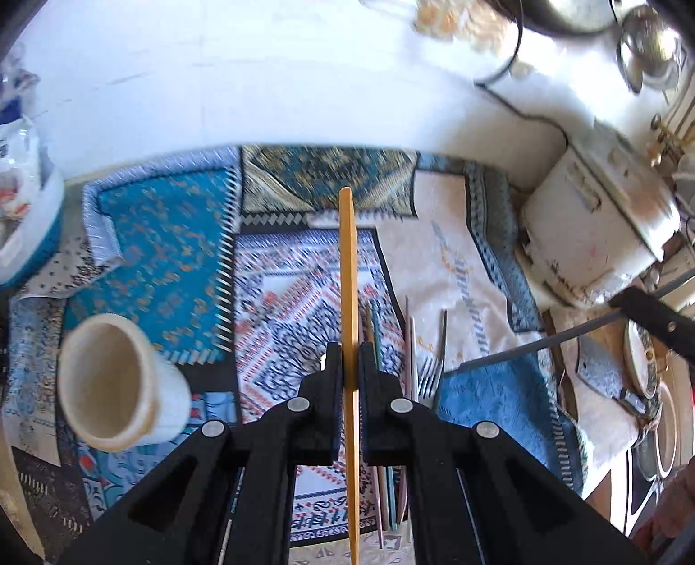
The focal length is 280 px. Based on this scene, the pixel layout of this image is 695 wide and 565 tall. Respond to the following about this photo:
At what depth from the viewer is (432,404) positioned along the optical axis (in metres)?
0.250

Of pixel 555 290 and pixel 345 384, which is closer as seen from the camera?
pixel 345 384

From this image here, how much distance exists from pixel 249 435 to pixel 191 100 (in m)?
0.332

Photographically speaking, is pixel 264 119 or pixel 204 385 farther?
pixel 264 119

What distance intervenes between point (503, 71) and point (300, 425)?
1.369 feet

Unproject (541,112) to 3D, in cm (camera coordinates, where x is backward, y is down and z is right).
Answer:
(-29.1, -26.5, 30.0)

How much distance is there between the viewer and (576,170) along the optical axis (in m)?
0.271

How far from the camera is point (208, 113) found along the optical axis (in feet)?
0.817

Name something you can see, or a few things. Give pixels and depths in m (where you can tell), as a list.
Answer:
- patterned cloth (166,244): 0.271 m
- yellow chopstick (348,271): 0.118 m
- white cup (117,383)
- plate (640,352)
- fork (427,380): 0.262 m

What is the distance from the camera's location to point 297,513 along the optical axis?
0.567ft

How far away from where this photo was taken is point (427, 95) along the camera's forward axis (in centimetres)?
27.8

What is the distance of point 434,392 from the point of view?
0.257 m

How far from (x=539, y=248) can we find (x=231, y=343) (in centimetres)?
44.6

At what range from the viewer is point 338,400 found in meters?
0.085

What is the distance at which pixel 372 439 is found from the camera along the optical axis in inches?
2.74

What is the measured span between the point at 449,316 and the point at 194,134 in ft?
1.244

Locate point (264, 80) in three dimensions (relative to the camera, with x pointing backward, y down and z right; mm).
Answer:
(-234, -219, -92)

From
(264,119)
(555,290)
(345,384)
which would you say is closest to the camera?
(345,384)
